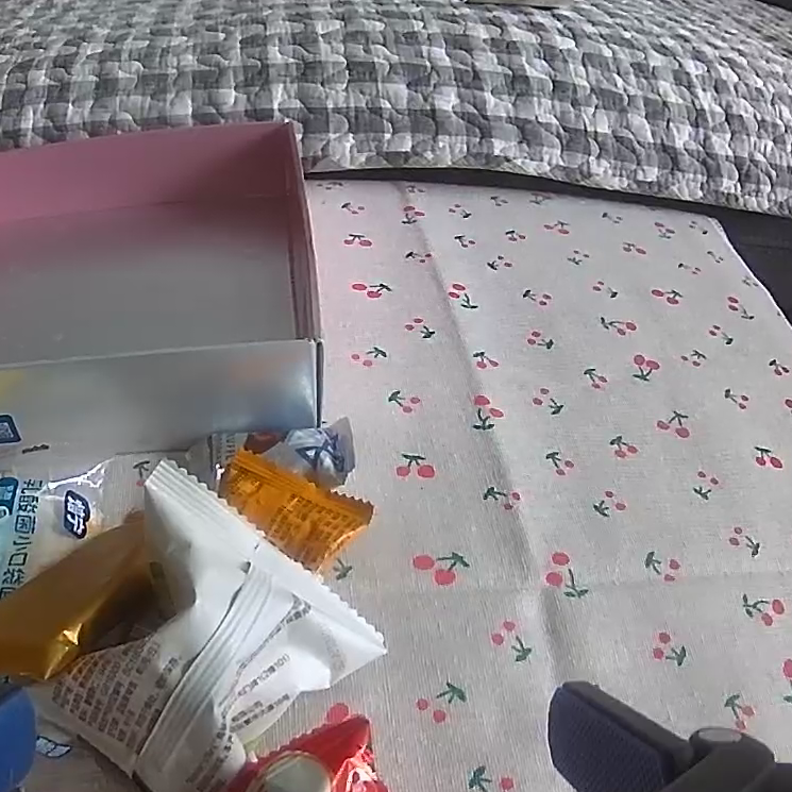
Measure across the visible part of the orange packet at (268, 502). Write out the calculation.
True size ~ 4.7 cm
Edges: (221, 480), (351, 541)
Apparent size = sqrt((351 - 221)**2 + (541 - 480)**2) = 144 px
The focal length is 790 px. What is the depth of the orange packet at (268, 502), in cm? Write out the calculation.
Depth = focal length * true size / apparent size = 790 * 4.7 / 144 = 25.8 cm
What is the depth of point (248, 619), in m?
0.186
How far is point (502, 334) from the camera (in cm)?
33.3
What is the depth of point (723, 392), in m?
0.310
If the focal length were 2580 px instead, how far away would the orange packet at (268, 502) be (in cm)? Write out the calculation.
Depth = focal length * true size / apparent size = 2580 * 4.7 / 144 = 84.2 cm
